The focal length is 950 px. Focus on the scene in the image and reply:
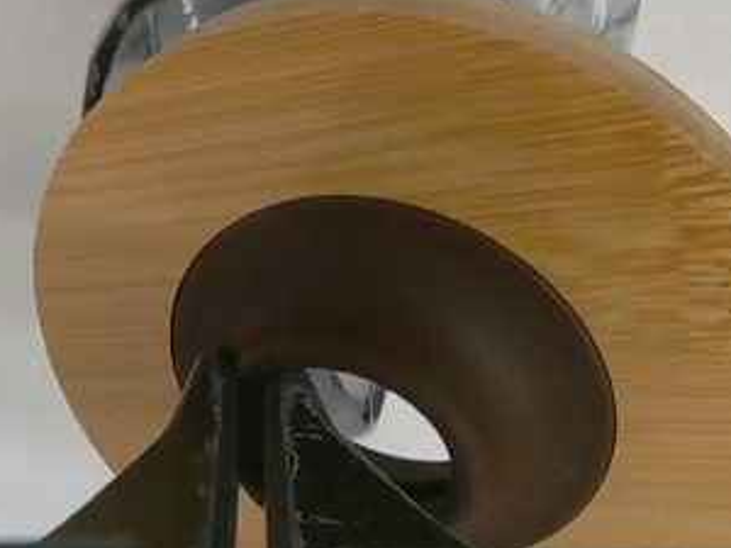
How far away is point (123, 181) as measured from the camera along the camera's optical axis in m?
0.132

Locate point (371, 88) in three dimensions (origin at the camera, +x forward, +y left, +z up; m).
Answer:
(0.118, -0.001, 0.023)

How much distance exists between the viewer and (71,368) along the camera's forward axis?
15.5cm

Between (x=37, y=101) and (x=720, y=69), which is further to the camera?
(x=37, y=101)

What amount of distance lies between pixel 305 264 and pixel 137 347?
36mm

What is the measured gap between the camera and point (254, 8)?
0.118 m

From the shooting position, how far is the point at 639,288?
0.124m

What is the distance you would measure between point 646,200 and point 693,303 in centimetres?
1.5

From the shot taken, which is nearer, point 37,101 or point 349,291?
point 349,291

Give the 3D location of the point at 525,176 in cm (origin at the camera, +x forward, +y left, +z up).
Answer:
(11.9, -1.9, 1.2)

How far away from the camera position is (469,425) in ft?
0.441

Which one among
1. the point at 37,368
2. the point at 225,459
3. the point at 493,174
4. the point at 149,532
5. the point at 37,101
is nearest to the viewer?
the point at 149,532

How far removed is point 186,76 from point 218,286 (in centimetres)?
3.1

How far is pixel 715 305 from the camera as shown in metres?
0.123

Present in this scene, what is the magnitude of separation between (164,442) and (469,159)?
0.166 ft

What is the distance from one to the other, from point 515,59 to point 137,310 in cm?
6.9

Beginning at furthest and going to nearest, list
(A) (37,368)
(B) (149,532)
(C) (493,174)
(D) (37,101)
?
(A) (37,368), (D) (37,101), (C) (493,174), (B) (149,532)

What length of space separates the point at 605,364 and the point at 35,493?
0.279 metres

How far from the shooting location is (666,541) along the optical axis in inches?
5.70

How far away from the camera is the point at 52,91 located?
25.1cm

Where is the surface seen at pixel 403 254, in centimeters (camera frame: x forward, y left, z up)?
(12.8, -0.5, 0.3)

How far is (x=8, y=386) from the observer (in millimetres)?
319

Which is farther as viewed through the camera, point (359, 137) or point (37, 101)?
point (37, 101)
